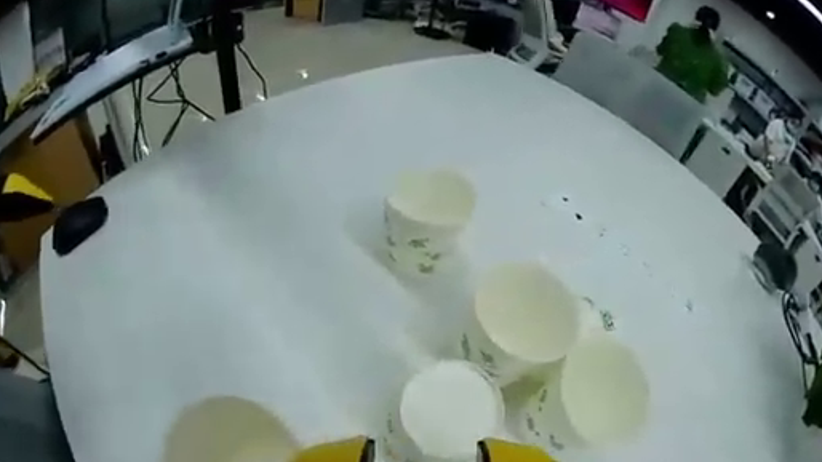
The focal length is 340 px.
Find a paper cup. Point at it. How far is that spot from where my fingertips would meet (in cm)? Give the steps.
Where the fingertips would meet: pixel (450, 413), depth: about 12.8 cm
Paper cup: pixel (429, 207), depth: about 24.0 cm
Forward = object depth - fingertip depth = 24.0 - 12.8 = 11.2 cm
Right of the fingertips: about -0.6 cm
Down from the fingertips: about -10.6 cm
Distance = sqrt(forward^2 + right^2 + down^2) = sqrt(11.2^2 + (-0.6)^2 + (-10.6)^2) = 15.4 cm
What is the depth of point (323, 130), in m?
0.430
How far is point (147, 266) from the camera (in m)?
0.254
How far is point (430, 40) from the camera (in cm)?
315.4
